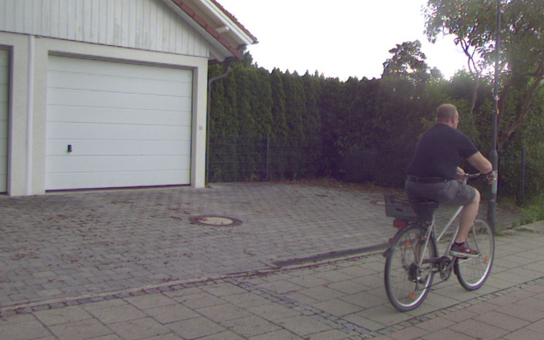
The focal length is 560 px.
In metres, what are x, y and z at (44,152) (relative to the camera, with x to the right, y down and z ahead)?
(-3.70, -0.28, 9.15)

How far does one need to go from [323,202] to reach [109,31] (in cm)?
478

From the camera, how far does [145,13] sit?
10090 millimetres

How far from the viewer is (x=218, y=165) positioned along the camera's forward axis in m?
12.9

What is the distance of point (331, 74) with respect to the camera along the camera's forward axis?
15.3 metres

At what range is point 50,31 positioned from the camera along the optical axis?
9.07 m

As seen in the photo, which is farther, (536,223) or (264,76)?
(264,76)

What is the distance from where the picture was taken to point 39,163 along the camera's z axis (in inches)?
360

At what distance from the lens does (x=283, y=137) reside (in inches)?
558

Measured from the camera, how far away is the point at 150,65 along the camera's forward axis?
10438 millimetres

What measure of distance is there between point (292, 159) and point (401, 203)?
9.88 meters

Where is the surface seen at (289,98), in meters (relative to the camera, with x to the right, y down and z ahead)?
(0.45, -1.77, 14.34)

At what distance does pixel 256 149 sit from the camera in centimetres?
1376

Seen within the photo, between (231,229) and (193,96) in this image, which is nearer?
(231,229)

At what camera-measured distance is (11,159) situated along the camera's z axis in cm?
885

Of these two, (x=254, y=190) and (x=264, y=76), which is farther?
(x=264, y=76)

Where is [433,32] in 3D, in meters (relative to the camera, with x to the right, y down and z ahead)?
(3.58, -2.92, 12.25)

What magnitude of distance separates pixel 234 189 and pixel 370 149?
4.52m

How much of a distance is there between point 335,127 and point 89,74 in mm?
7139

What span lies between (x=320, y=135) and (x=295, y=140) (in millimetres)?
1038

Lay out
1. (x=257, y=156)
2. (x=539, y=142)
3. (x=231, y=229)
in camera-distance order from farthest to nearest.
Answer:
1. (x=257, y=156)
2. (x=539, y=142)
3. (x=231, y=229)

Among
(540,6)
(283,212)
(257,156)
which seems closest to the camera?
(283,212)

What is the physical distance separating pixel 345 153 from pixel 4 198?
334 inches
